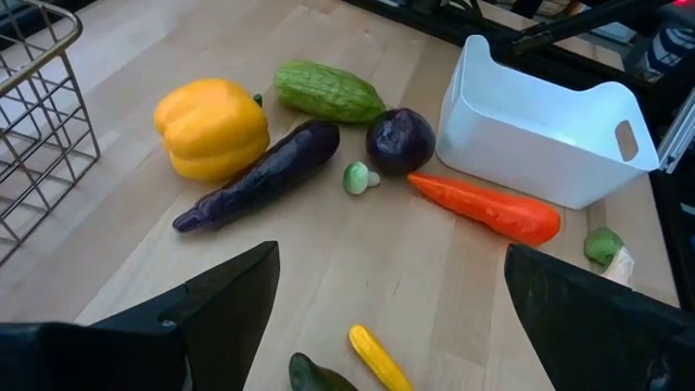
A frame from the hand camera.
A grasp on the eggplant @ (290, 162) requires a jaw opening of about 31mm.
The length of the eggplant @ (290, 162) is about 144mm.
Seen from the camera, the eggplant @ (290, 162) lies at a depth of 294mm.
